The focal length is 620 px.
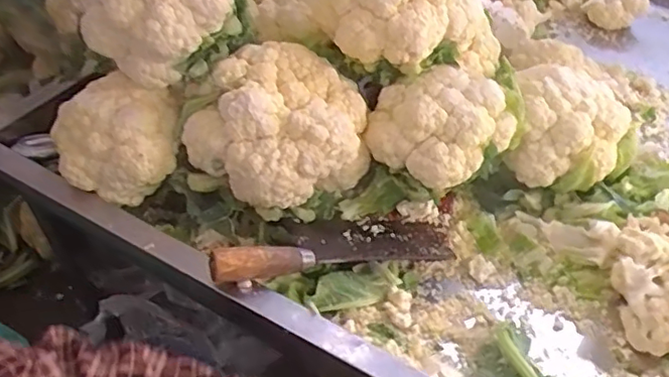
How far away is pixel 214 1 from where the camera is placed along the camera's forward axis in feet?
2.112

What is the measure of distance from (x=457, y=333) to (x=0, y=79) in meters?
1.046

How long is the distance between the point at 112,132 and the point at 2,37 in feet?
2.158

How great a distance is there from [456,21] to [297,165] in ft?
0.760

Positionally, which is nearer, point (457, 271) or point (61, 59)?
point (457, 271)

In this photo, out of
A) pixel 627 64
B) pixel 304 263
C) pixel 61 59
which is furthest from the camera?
pixel 61 59

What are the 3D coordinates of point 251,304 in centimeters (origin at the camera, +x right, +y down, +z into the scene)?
(-7.9, 11.1, 59.0)

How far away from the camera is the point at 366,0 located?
2.138ft

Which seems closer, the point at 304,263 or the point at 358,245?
the point at 304,263

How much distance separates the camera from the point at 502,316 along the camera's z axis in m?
0.672

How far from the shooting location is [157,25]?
62.8 centimetres

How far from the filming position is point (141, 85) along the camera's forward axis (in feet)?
2.291

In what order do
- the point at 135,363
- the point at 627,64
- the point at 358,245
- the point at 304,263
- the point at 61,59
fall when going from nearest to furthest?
the point at 135,363 < the point at 304,263 < the point at 358,245 < the point at 627,64 < the point at 61,59

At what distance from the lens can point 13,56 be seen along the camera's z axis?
118.2cm

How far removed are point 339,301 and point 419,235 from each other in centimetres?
12.6

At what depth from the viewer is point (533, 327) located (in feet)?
2.186

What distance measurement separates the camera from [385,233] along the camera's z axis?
706mm

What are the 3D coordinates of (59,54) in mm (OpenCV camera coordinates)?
(-506, -246, 1145)

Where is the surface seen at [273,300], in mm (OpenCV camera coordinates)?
(-58, 108, 595)

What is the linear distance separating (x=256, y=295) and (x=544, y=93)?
0.405 m

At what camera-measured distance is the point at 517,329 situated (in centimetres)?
65.6

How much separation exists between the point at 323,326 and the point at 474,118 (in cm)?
26.6

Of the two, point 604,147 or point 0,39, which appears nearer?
point 604,147
